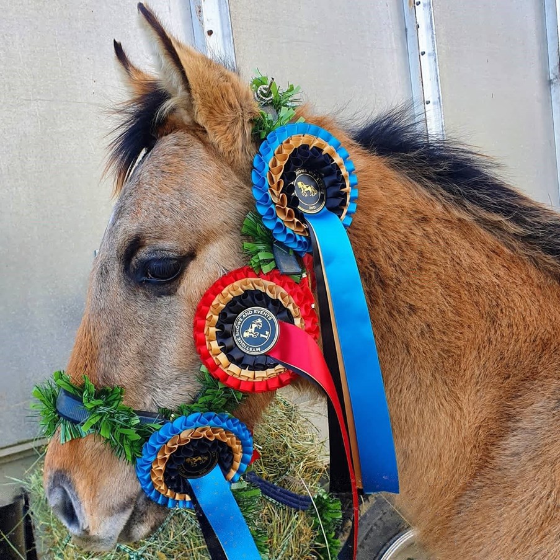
Operator: is the blue ribbon streamer at pixel column 357, row 355 thinner than 20 mm across
Robot: nope
Operator: Width of the red rosette at pixel column 234, row 289 please. In millimeters, please. No need to be exact. Number only.
Robot: 115
Operator: check: width of the blue rosette at pixel column 266, row 191 < 47 mm?
Robot: nope
Operator: How much length does the blue ribbon streamer at pixel column 357, row 355 have? In millimeters, please. No need to be exact. Number only.
Robot: 267
Operator: How long is the blue and gold rosette at pixel column 320, row 227 at its longest point? In millimeters, please. No need to be exact. Number only.
Robot: 350
